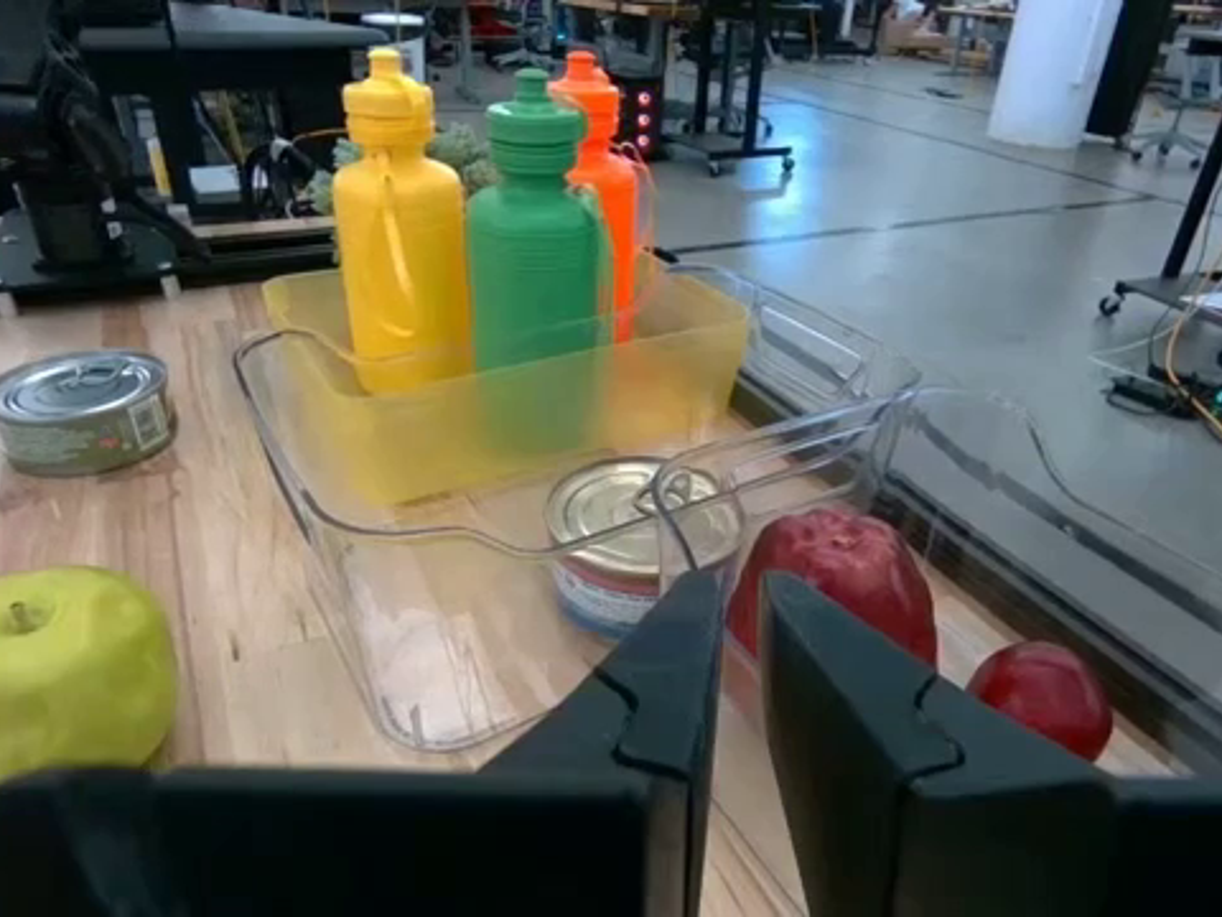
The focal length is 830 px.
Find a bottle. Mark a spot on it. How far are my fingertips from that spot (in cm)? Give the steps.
Where the fingertips would meet: pixel (740, 604), depth ~ 10.9 cm
Bottle: pixel (617, 169), depth ~ 50.4 cm
Ahead = object depth - fingertip depth = 50.4 - 10.9 = 39.5 cm
Right of the fingertips ~ -3.7 cm
Down from the fingertips ~ -19.8 cm
Distance = sqrt(ahead**2 + right**2 + down**2) = sqrt(39.5**2 + (-3.7)**2 + (-19.8)**2) = 44.3 cm
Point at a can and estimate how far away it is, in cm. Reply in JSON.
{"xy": [80, 408], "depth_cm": 42.5}
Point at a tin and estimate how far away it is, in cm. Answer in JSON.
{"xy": [604, 576], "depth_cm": 32.8}
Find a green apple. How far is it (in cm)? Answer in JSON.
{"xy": [34, 686], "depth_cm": 24.1}
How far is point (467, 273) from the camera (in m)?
0.480
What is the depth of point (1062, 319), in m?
3.192
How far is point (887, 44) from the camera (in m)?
6.675
